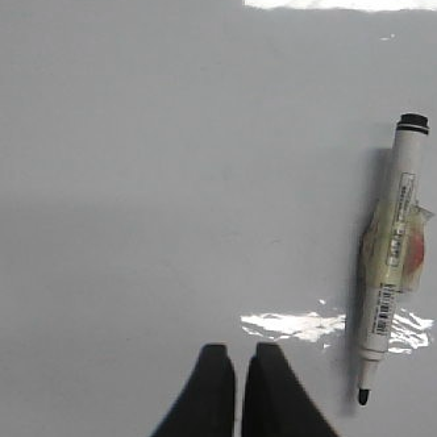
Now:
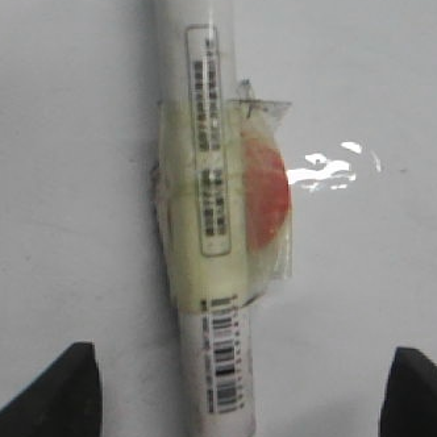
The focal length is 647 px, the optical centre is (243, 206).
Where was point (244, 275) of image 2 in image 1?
[399, 279]
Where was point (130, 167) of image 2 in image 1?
[354, 225]
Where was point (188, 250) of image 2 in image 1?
[380, 260]
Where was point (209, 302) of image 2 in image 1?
[384, 284]
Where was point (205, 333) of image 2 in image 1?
[379, 297]
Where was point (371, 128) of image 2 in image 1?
out of view
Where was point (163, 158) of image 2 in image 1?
[377, 222]
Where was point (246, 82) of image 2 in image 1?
[416, 201]
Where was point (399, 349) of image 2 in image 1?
on the gripper
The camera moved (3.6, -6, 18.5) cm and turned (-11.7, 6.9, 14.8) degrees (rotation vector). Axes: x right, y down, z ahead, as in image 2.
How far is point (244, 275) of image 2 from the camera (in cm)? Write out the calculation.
Match in image 1: (399, 279)
Lens distortion: small
Corrected for the turn = (399, 279) rotated by (11.7, -6.9, -14.8) degrees = (316, 116)
Shift in y = 116 − 275 = -159 px
Pixels from centre = 116 − 206 = -90 px
Depth = (focal length × move down − pixels from centre × move ahead) / shift = (647 × (-6) − (-90) × 18.5) / (-159) = (-3882 − (-1665)) / (-159) = -2217 / (-159) = 13.9 cm
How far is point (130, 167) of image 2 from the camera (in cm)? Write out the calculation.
Match in image 1: (354, 225)
Lens distortion: small
Corrected for the turn = (354, 225) rotated by (11.7, -6.9, -14.8) degrees = (261, 74)
Shift in x = 261 − 130 = 131 px
Pixels from centre = 261 − 243 = 18 px
Depth = (focal length × move right − pixels from centre × move ahead) / shift = (647 × 3.6 − 18 × 18.5) / 131 = (2329.2 − 333) / 131 = 1996.2 / 131 = 15.2 cm
